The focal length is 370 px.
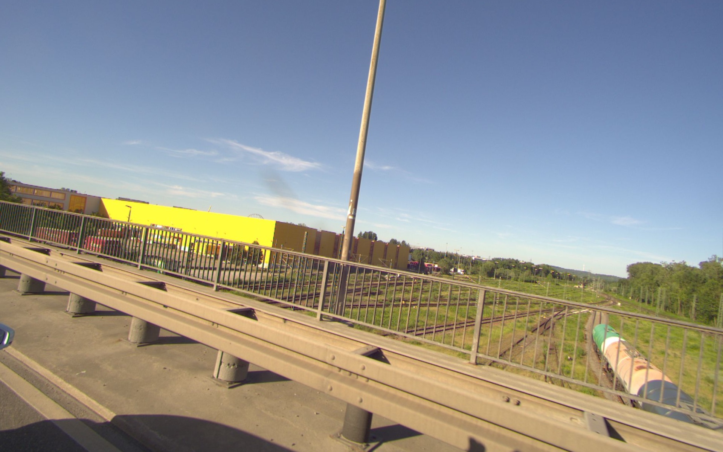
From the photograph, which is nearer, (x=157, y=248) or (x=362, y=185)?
(x=362, y=185)

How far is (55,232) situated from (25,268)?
6972 mm

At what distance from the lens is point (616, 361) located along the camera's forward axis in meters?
34.8

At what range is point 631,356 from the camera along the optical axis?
109ft

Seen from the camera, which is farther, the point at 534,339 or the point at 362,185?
the point at 534,339

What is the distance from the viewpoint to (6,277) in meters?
5.90

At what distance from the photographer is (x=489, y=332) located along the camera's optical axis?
5858 centimetres

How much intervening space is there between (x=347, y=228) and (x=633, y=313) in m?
3.99

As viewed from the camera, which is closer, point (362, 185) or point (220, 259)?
point (362, 185)

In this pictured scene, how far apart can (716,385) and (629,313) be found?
58.3 metres

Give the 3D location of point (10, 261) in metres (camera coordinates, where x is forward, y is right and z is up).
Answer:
(4.83, -4.58, -0.32)

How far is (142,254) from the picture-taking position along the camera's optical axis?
27.4 feet

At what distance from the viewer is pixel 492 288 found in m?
4.72

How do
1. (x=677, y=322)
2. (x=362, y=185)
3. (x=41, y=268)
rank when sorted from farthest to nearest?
(x=362, y=185), (x=41, y=268), (x=677, y=322)

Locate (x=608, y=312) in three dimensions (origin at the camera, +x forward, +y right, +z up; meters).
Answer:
(4.12, 2.72, -0.81)

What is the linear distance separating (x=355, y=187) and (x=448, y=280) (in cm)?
224

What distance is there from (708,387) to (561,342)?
16441 millimetres

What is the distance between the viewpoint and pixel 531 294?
453 cm

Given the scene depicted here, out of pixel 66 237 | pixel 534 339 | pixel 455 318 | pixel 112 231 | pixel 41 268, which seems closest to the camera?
pixel 41 268

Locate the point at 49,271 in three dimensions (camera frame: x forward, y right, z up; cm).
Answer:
(440, -372, -40)

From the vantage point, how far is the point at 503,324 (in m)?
67.8

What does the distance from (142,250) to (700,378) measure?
209ft

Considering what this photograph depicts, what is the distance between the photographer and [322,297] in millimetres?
64195
